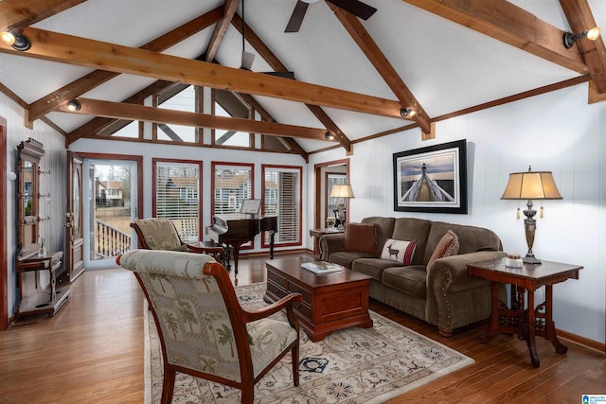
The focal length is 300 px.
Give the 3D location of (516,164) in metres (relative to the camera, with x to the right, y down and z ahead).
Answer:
(2.44, -0.43, 3.44)

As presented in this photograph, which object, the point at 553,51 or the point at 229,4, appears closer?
the point at 553,51

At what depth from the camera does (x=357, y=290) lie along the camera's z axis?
3053 millimetres

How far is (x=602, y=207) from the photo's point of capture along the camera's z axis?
108 inches

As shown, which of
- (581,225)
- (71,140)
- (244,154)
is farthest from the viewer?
(244,154)

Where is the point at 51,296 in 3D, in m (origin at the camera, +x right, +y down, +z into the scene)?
(-3.00, 1.13, 3.60)

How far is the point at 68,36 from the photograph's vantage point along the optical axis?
253cm

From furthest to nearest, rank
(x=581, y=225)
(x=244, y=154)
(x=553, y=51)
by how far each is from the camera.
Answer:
(x=244, y=154) → (x=581, y=225) → (x=553, y=51)

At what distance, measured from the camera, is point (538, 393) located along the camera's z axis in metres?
2.09

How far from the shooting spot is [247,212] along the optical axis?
5992mm

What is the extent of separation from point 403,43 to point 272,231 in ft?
12.4

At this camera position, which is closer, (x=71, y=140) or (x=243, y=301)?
(x=243, y=301)

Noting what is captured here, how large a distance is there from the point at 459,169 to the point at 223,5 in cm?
434

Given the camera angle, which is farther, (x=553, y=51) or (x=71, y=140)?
(x=71, y=140)

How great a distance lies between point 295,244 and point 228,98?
384cm

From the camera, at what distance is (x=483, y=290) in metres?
3.12

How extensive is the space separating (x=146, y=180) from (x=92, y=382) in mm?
4620

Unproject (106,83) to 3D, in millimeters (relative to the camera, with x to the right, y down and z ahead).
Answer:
(-2931, -1766, 4496)

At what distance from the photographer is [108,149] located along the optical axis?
229 inches

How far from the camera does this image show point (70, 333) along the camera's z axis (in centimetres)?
298

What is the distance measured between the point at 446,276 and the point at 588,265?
4.47ft

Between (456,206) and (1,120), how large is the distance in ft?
17.3

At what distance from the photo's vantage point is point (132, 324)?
3.19 m
